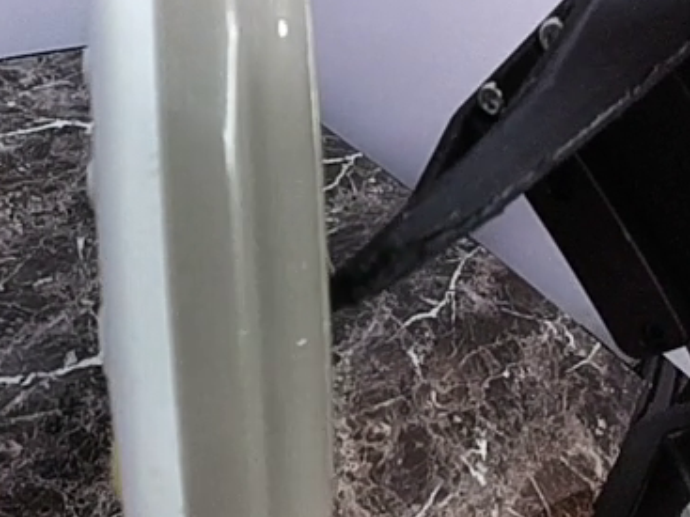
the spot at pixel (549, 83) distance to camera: 0.084 m
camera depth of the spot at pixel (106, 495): 0.318 m
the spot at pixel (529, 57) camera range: 0.120 m
